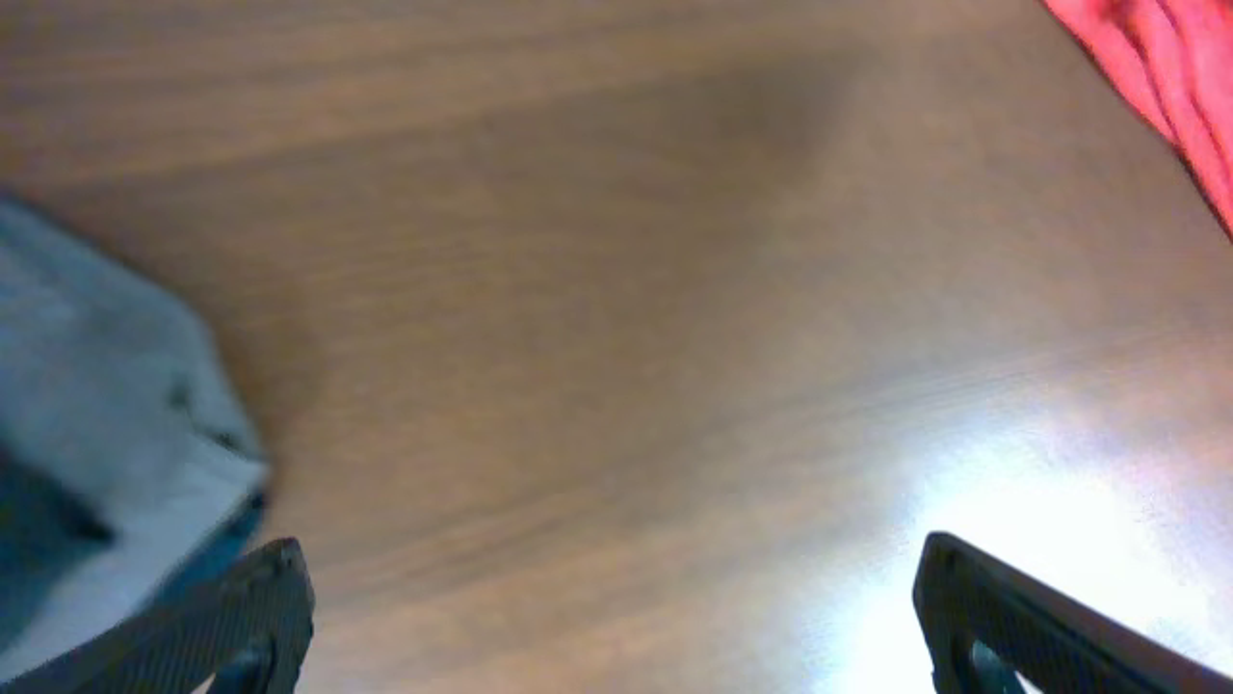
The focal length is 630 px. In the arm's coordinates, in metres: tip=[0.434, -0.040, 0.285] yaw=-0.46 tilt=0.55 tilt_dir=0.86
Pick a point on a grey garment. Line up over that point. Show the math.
Grey garment: pixel (126, 427)
Where the gripper would land: (541, 438)
Gap right in the picture ≈ -0.195 m
Gap up in the picture ≈ 0.010 m
Picture right, in the arm's axes = (cos(yaw), sin(yaw)) = (cos(-0.46), sin(-0.46)) = (0.896, -0.444)
Picture up, in the arm's axes = (-sin(yaw), cos(yaw)) = (0.444, 0.896)
Move = gap right * picture right + gap up * picture up = -0.195 * (0.896, -0.444) + 0.010 * (0.444, 0.896) = (-0.170, 0.096) m
Target = tip + move = (0.434, -0.040) + (-0.170, 0.096) = (0.264, 0.056) m
Length of the move = sqrt((-0.170)^2 + 0.096^2) = 0.195 m
Lined up to begin with (within 0.02 m)? 0.195 >= 0.02, so no
